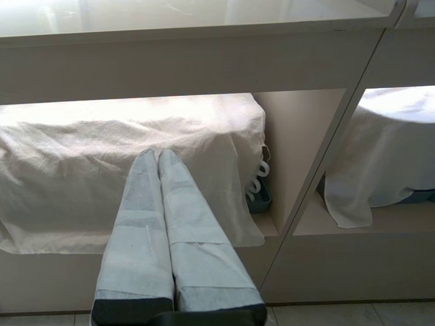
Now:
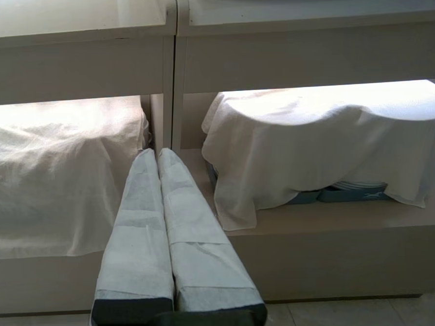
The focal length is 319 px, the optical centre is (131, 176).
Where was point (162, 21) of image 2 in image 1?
[384, 13]
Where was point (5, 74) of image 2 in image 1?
[204, 64]
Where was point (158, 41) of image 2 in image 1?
[368, 34]
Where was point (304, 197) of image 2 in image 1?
[417, 197]
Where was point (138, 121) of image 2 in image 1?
[260, 118]
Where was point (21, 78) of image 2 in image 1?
[218, 68]
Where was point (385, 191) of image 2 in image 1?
out of view
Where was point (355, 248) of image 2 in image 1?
out of view
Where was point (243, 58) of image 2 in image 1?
out of view
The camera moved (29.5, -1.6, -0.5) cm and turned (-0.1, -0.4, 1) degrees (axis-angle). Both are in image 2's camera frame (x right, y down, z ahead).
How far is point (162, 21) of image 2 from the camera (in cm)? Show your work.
Match in image 1: (384, 13)
Lens distortion: small
Corrected for the turn = (384, 13) rotated by (0.1, 0.4, -1) degrees = (385, 7)
Shift in x = 385 - 162 = 223 px
Pixels from centre = 385 - 131 = 254 px
Depth = (focal length * move right - pixels from centre * move ahead) / shift = (319 * 29.5 - 254 * (-0.5)) / 223 = (9410.5 - (-127)) / 223 = 9537.5 / 223 = 42.8 cm
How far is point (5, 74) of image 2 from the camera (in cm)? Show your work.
Match in image 1: (204, 64)
Lens distortion: small
Corrected for the turn = (204, 64) rotated by (0.1, 0.4, -1) degrees = (204, 62)
Shift in x = 204 - 5 = 199 px
Pixels from centre = 204 - 131 = 73 px
Depth = (focal length * move right - pixels from centre * move ahead) / shift = (319 * 29.5 - 73 * (-0.5)) / 199 = (9410.5 - (-36.5)) / 199 = 9447 / 199 = 47.5 cm
